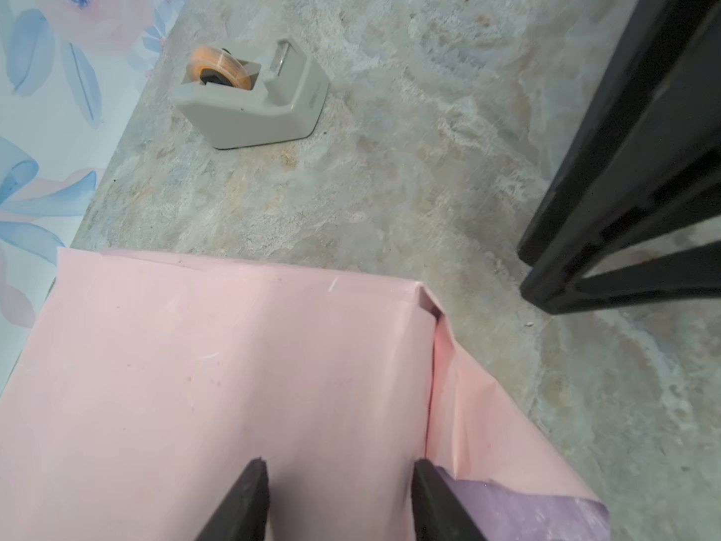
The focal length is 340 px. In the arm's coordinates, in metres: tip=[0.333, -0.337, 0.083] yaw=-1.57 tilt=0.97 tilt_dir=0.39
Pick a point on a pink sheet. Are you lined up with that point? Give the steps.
Pink sheet: pixel (192, 366)
Where the gripper would land if lowered vertically: (340, 477)
Offset right in the picture ≈ -0.061 m
Offset up in the picture ≈ 0.033 m
Picture right, in the arm's axes = (cos(yaw), sin(yaw)) = (cos(-1.57), sin(-1.57)) = (0.001, -1.000)
Picture up, in the arm's axes = (-sin(yaw), cos(yaw)) = (1.000, 0.001)
Move = offset right · picture right + offset up · picture up = -0.061 · (0.001, -1.000) + 0.033 · (1.000, 0.001) = (0.033, 0.061) m
Target = tip + move = (0.333, -0.337) + (0.033, 0.061) = (0.366, -0.276) m
Length of the move = √(0.033² + 0.061²) = 0.069 m
Lined up (within 0.02 m)? 0.069 ≥ 0.02, so no
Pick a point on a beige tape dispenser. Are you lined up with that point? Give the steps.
Beige tape dispenser: pixel (248, 102)
Where the gripper would land if lowered vertically: (340, 477)
Offset right in the picture ≈ -0.092 m
Offset up in the picture ≈ 0.219 m
Picture right, in the arm's axes = (cos(yaw), sin(yaw)) = (cos(-1.57), sin(-1.57)) = (0.001, -1.000)
Picture up, in the arm's axes = (-sin(yaw), cos(yaw)) = (1.000, 0.001)
Move = offset right · picture right + offset up · picture up = -0.092 · (0.001, -1.000) + 0.219 · (1.000, 0.001) = (0.219, 0.092) m
Target = tip + move = (0.333, -0.337) + (0.219, 0.092) = (0.552, -0.245) m
Length of the move = √(0.219² + 0.092²) = 0.238 m
Lined up (within 0.02 m)? 0.238 ≥ 0.02, so no
